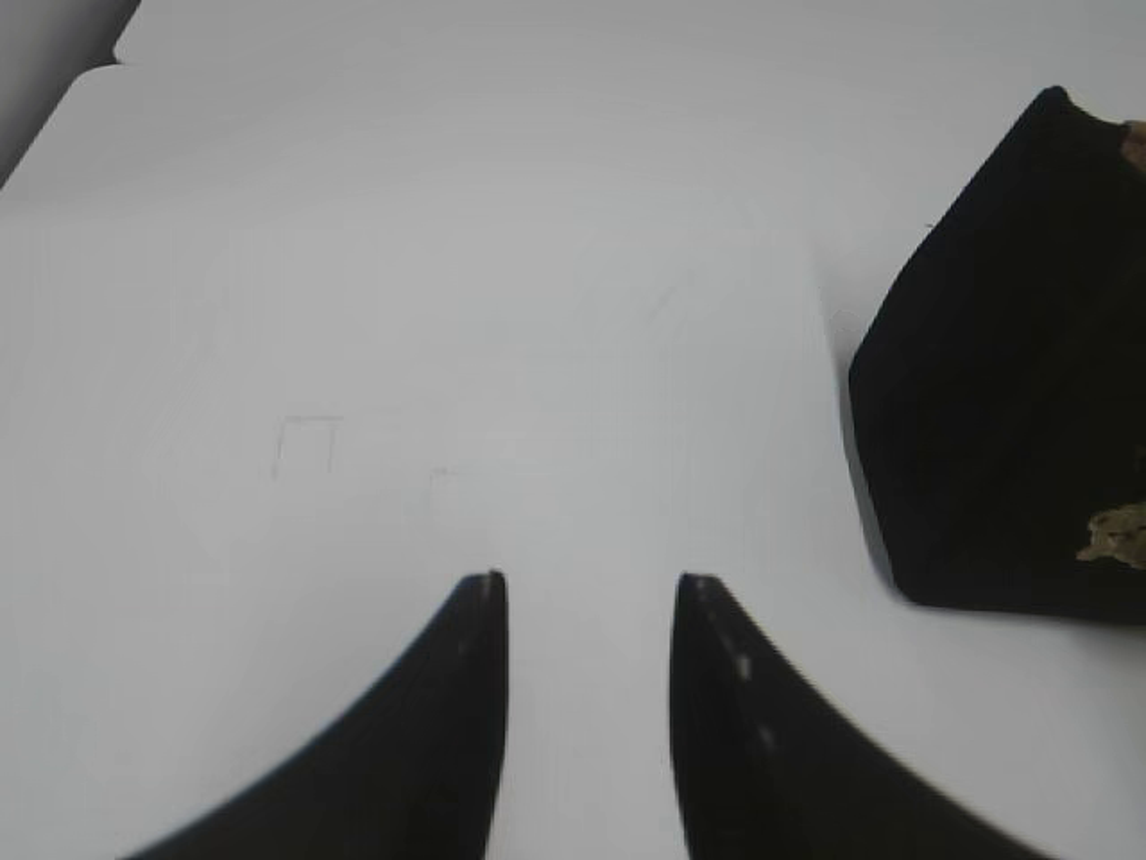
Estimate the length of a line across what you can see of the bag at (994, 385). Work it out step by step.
Real span ≈ 18.1 cm
Opposite edges: (994, 149), (994, 613)
Span in the image = 613 - 149 = 464 px
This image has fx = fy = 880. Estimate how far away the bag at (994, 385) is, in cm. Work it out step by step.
Distance from the camera = focal length × real span / span in the image = 880 × 18.1 / 464 = 34.3 cm
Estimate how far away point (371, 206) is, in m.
0.485
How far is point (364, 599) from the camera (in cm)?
33.6
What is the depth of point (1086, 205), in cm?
29.4
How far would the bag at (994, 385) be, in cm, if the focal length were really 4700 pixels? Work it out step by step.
Distance from the camera = focal length × real span / span in the image = 4700 × 18.1 / 464 = 183.3 cm
